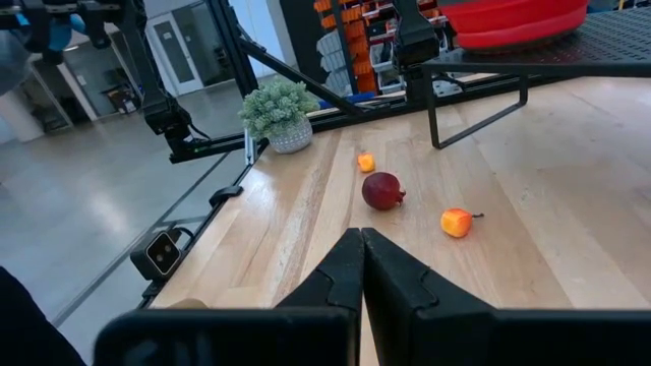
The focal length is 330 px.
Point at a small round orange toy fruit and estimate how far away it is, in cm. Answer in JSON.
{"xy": [458, 218], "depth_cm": 33.4}
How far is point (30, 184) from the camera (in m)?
4.477
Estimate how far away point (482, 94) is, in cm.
66.7
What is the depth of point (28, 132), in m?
5.029
